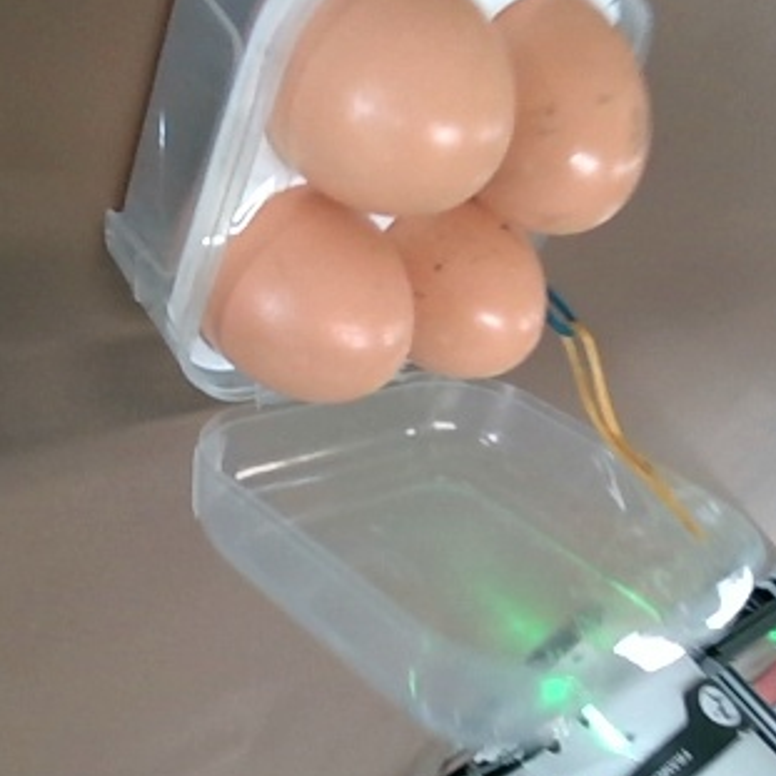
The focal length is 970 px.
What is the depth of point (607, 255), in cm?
35.9
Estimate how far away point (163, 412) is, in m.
0.265
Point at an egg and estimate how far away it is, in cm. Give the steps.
Pixel: (395, 93)
Edge pixels: (324, 191), (473, 4)
Size in the image = √((473 - 324)² + (191 - 4)²) = 239 px
Physical size ≈ 3.9 cm
Depth = focal length · physical size / size in the image = 970 · 3.9 / 239 = 15.8 cm
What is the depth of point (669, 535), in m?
0.255
